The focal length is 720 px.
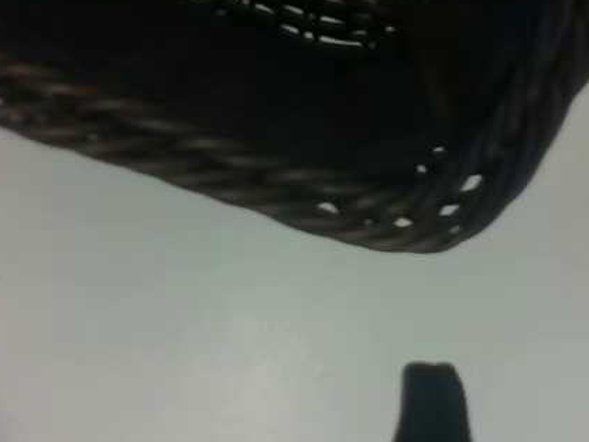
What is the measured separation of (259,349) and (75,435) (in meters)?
0.07

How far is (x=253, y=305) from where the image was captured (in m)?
0.23

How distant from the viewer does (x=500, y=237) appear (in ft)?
0.73

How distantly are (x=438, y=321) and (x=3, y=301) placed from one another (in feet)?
0.46

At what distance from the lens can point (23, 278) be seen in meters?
0.24

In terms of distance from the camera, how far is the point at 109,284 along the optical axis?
9.45 inches

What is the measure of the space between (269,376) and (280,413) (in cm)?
1.2

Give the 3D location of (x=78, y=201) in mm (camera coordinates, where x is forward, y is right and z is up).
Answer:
(239, -70, 7)

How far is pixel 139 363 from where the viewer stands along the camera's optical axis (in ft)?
0.79

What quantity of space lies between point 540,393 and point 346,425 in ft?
0.20

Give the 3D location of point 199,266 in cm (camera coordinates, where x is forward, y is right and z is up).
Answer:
(23.6, -3.0, -1.5)

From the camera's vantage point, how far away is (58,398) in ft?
0.80

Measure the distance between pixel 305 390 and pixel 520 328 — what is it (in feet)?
0.23

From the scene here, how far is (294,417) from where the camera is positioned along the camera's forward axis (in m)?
0.24

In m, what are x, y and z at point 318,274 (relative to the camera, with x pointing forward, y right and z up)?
(0.232, 0.008, -0.017)

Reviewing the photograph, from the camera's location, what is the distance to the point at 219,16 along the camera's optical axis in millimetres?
227

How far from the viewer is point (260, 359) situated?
9.29 inches

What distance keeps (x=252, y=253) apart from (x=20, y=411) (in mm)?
93
